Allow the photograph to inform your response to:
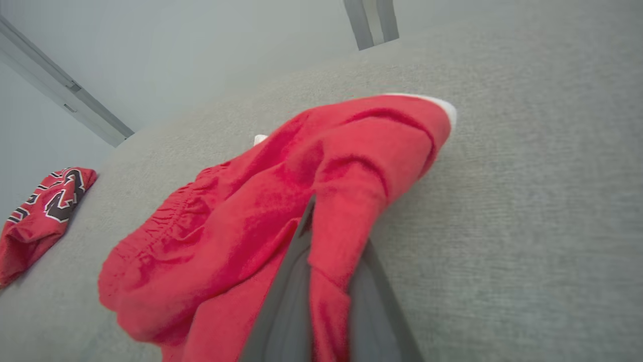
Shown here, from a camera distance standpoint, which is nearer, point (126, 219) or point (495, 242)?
point (495, 242)

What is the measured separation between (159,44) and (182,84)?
4.70 inches

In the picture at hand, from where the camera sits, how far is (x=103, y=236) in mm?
266

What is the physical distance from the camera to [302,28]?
58.5 centimetres

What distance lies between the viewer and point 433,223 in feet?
0.41

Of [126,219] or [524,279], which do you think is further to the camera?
[126,219]

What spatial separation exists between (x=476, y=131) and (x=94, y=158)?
113.3 centimetres

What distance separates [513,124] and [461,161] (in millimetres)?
40

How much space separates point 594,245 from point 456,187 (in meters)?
0.06

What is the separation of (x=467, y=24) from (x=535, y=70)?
11.2 centimetres

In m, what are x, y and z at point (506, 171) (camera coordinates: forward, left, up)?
(0.127, -0.097, 0.004)

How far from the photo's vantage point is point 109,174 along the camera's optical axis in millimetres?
392

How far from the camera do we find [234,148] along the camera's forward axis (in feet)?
0.83

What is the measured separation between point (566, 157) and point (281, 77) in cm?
31.6

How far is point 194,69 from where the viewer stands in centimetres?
71.5

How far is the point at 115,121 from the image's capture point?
930 millimetres

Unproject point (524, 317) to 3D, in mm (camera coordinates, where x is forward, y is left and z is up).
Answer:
(91, -78, -52)

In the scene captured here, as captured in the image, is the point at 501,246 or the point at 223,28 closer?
the point at 501,246

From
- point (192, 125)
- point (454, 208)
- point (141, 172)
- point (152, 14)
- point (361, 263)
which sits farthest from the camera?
point (152, 14)

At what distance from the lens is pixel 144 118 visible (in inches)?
35.87

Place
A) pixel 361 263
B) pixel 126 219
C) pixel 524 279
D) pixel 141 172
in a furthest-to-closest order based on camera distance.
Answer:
pixel 141 172 > pixel 126 219 > pixel 524 279 > pixel 361 263

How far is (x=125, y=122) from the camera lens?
0.94 m

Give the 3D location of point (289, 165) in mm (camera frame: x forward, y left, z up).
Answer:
(109, 14, 6)
